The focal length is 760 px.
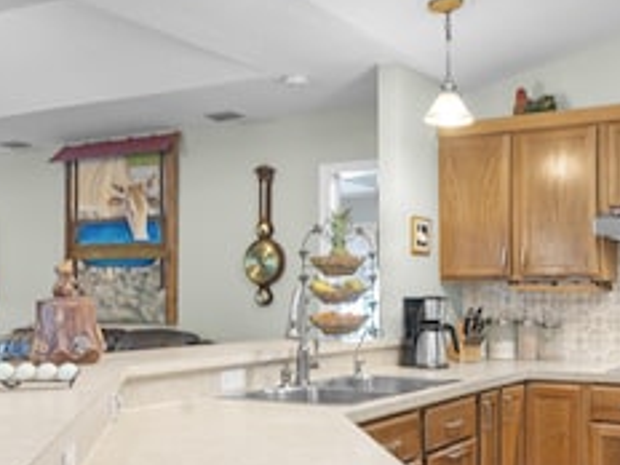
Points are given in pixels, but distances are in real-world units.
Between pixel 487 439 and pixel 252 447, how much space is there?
1.58 m

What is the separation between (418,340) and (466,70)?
4.76 feet

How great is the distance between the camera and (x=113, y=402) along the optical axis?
2211 millimetres

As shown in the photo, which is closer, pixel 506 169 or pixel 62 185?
pixel 506 169

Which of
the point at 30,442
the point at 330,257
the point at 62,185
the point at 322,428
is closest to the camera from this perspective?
the point at 30,442

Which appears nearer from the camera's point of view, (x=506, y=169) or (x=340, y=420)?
(x=340, y=420)

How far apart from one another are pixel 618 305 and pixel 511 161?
3.02ft

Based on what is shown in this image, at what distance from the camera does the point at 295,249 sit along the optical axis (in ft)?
16.7

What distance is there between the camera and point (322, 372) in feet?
10.5

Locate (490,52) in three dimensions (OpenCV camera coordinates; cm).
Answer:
(91, -89, 374)

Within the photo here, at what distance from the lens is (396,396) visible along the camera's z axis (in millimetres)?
2618

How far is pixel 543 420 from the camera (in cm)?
324

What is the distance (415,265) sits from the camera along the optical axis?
384 cm

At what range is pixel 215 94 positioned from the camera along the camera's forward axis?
15.3 ft

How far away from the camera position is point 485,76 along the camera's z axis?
4070mm

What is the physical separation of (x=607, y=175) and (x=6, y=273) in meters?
5.13

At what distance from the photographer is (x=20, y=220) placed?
6.81 meters

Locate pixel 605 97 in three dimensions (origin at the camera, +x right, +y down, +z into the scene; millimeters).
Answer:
(1544, -707, 3776)

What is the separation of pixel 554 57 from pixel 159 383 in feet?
8.66

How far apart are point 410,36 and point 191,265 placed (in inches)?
105

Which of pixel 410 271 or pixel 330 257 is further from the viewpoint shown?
pixel 410 271

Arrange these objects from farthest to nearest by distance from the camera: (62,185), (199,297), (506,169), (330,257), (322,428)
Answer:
(62,185) → (199,297) → (506,169) → (330,257) → (322,428)

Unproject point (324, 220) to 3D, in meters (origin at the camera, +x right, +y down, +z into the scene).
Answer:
(0.13, -0.07, 4.95)
